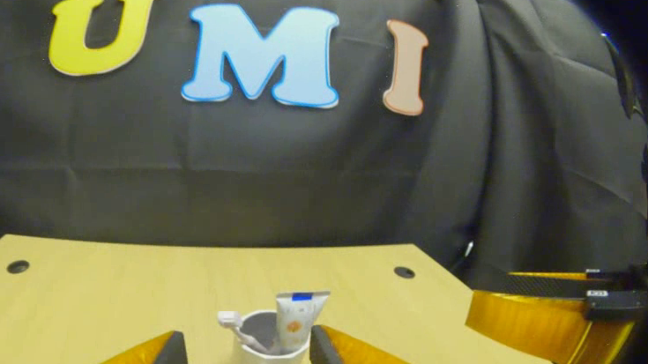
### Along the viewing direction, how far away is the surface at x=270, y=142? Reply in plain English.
The camera depth at the surface at x=270, y=142 is 625 mm.

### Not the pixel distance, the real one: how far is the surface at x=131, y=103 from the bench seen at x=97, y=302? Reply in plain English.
The distance from the surface at x=131, y=103 to the bench seen at x=97, y=302 is 479 mm.

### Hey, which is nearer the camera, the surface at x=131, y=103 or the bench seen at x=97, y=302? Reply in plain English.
Of the surface at x=131, y=103 and the bench seen at x=97, y=302, nearest the camera position is the bench seen at x=97, y=302.

